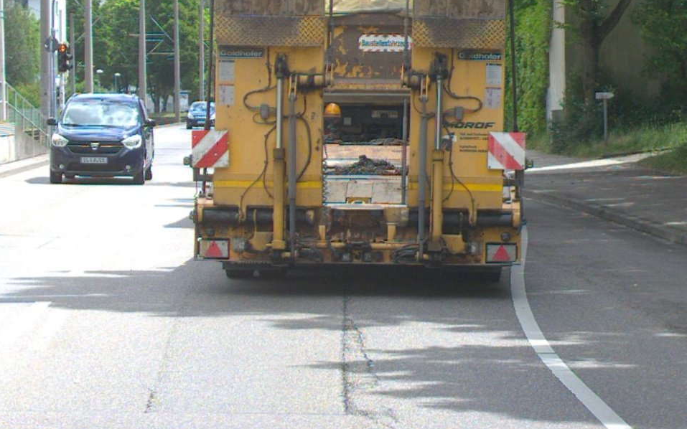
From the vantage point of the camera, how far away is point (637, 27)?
61484mm

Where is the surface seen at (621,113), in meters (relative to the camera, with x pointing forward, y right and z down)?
(59.69, 6.74, -2.43)

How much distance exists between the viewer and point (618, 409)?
1231 cm

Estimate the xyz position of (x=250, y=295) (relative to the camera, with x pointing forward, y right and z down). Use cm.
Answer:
(1897, -72, 62)

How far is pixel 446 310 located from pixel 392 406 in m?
5.54

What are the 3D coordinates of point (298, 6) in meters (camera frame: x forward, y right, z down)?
(18.23, -0.33, -1.53)

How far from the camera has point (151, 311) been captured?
17.5 m

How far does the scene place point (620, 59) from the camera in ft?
201

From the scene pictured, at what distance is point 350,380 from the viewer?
13.5 metres

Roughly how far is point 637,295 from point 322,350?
205 inches

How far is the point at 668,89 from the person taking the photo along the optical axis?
61508mm

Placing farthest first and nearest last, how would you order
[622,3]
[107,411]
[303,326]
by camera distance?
[622,3]
[303,326]
[107,411]

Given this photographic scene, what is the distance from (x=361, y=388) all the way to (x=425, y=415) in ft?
3.65

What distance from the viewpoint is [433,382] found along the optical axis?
43.9 ft

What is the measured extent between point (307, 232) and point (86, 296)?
1763 millimetres

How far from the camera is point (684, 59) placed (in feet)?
195

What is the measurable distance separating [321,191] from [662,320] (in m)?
2.76

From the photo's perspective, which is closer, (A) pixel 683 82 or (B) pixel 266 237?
(B) pixel 266 237

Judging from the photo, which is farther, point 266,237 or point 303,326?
point 266,237

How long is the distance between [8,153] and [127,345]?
113ft

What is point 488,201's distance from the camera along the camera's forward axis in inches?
726

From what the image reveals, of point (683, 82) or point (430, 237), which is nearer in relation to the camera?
point (430, 237)

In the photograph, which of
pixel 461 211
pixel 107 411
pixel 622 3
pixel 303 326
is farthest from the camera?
pixel 622 3
